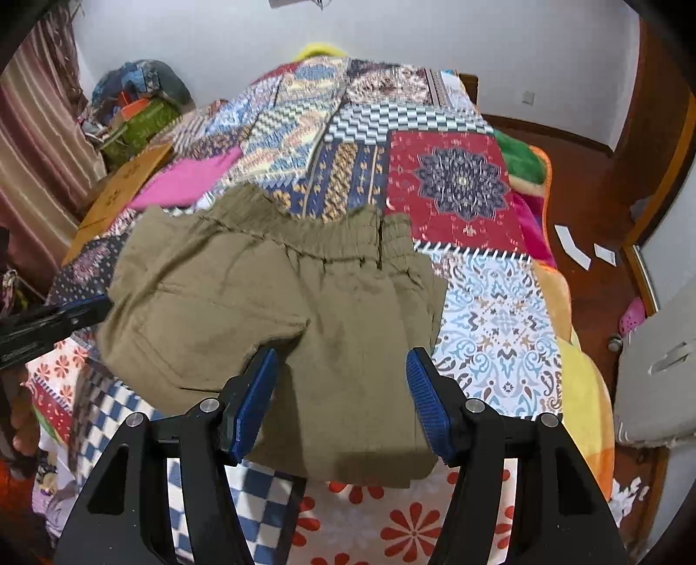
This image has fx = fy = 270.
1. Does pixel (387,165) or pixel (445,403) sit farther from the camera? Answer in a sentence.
Comparing pixel (445,403) and pixel (387,165), the more distant object is pixel (387,165).
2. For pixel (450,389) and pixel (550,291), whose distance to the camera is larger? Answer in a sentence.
Of pixel (450,389) and pixel (550,291), the one with the larger depth is pixel (550,291).
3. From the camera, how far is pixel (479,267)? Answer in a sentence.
Pixel (479,267) lies at roughly 22.2 centimetres from the camera.
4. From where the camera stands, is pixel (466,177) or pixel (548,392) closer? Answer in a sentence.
Comparing how far pixel (466,177) and pixel (548,392) are from the camera, the nearer is pixel (548,392).
